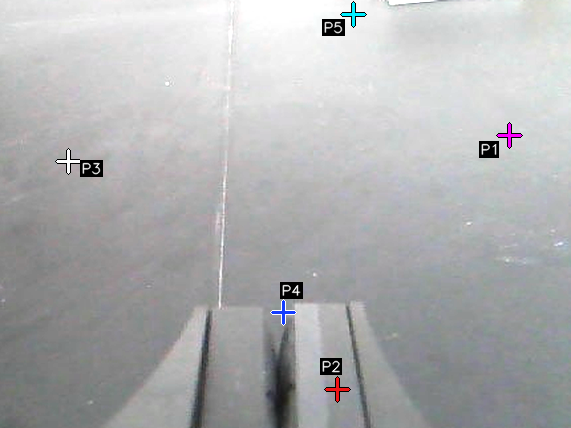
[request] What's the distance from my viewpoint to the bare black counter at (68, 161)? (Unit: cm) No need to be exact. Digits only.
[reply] 43
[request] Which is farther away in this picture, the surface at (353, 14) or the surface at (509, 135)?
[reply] surface at (353, 14)
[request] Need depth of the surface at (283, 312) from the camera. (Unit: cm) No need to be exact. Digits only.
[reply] 31
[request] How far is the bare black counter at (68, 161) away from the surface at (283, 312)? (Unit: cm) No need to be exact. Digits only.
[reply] 20
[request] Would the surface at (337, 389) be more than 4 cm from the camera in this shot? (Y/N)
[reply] Y.
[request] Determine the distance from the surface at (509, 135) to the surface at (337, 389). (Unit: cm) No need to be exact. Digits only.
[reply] 36
